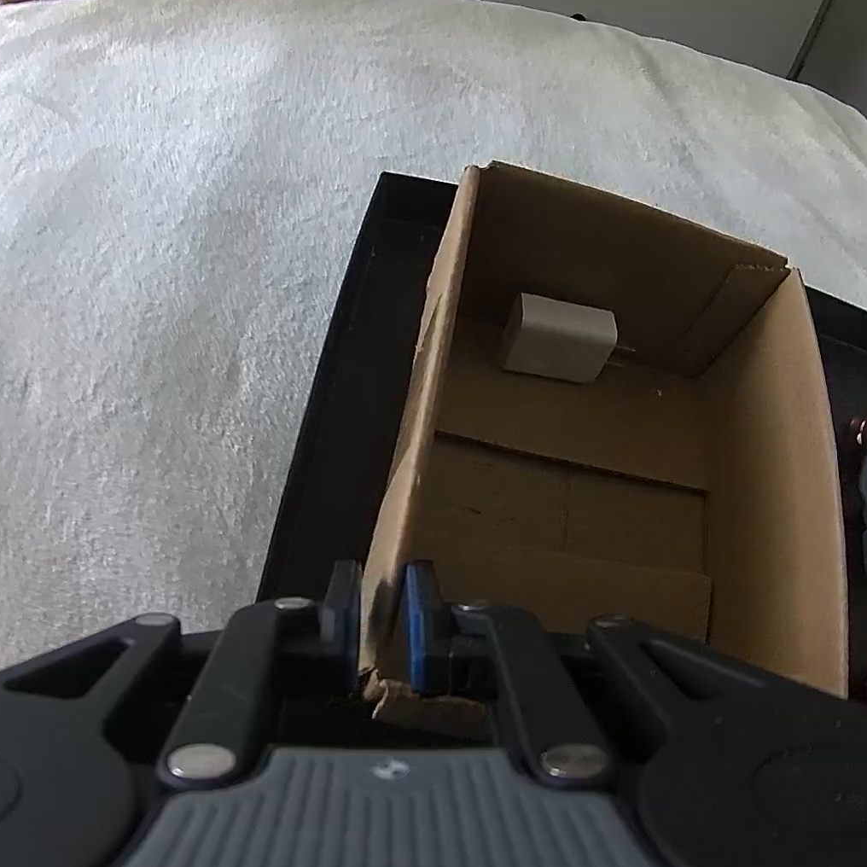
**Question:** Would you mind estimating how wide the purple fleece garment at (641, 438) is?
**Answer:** no purple fleece garment in view

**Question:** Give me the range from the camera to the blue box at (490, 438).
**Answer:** no blue box in view

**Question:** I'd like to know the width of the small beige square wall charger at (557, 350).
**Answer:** about 2.1 in

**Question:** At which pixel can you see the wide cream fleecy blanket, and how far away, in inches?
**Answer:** (38, 333), 11.9 in

